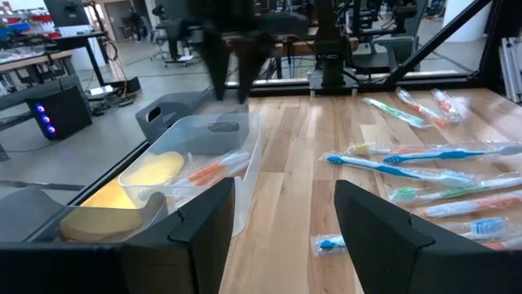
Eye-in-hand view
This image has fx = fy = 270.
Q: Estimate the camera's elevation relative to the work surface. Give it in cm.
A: It's 22.8 cm up.
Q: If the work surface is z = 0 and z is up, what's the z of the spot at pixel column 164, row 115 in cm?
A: It's 5.4 cm up.
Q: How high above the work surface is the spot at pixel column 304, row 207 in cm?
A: It's 0.0 cm up.
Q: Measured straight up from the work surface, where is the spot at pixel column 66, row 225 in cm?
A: Its height is 2.3 cm.
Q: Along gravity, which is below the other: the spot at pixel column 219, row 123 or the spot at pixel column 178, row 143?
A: The spot at pixel column 178, row 143 is lower.
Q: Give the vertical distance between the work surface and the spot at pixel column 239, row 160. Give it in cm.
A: It's 2.9 cm up.
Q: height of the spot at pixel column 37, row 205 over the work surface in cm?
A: It's 6.4 cm up.
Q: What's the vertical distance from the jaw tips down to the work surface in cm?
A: I'd estimate 15.9 cm.
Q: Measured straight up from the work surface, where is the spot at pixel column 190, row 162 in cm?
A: It's 0.0 cm up.
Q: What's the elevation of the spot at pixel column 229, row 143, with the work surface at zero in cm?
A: It's 2.5 cm up.
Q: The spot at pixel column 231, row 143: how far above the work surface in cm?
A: It's 2.5 cm up.
